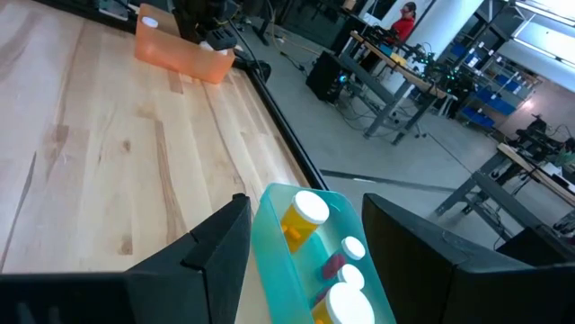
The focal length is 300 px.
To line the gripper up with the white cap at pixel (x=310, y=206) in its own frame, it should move 1.7 cm to the right and 11.4 cm down.
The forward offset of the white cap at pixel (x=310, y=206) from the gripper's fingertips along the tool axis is 20.3 cm.
